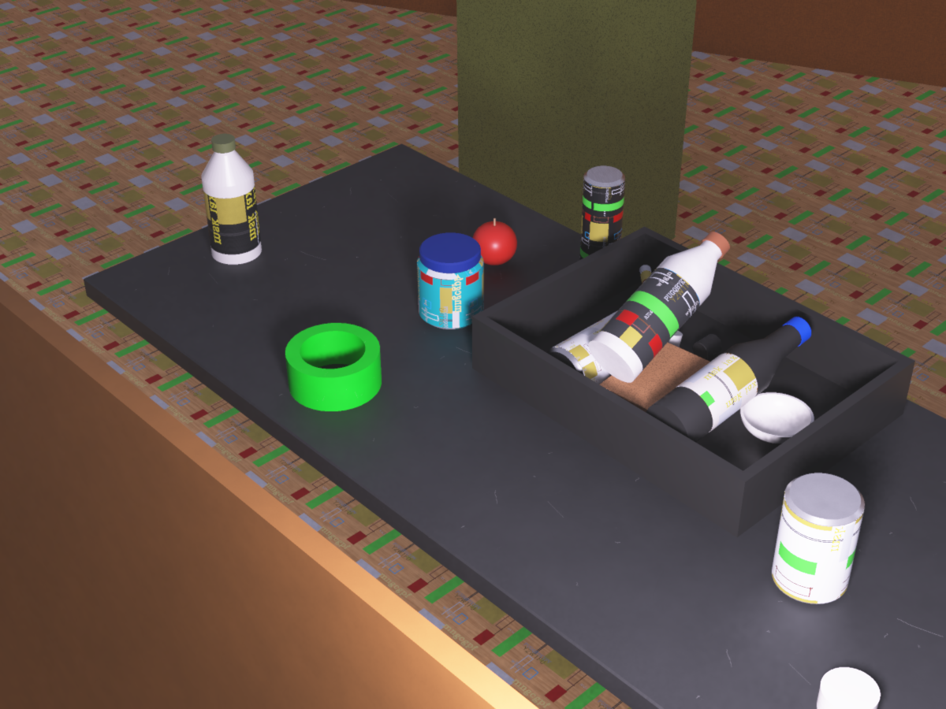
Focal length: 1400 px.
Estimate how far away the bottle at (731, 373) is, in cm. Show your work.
Real size ≈ 5.9 cm
Edges: (718, 356), (751, 399)
Size in the image = sqrt((751 - 718)^2 + (399 - 356)^2) = 54 px
Depth = focal length * real size / size in the image = 1400 * 5.9 / 54 = 153.0 cm
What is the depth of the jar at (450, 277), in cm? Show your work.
Real size ≈ 11.9 cm
Edges: (450, 232), (450, 328)
Size in the image = 328 - 232 = 96 px
Depth = focal length * real size / size in the image = 1400 * 11.9 / 96 = 173.5 cm
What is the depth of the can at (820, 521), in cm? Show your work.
Real size ≈ 12.6 cm
Edges: (807, 603), (828, 474)
Size in the image = sqrt((828 - 807)^2 + (603 - 474)^2) = 131 px
Depth = focal length * real size / size in the image = 1400 * 12.6 / 131 = 134.7 cm
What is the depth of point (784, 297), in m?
1.65
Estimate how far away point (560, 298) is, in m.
1.71
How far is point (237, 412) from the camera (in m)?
3.12
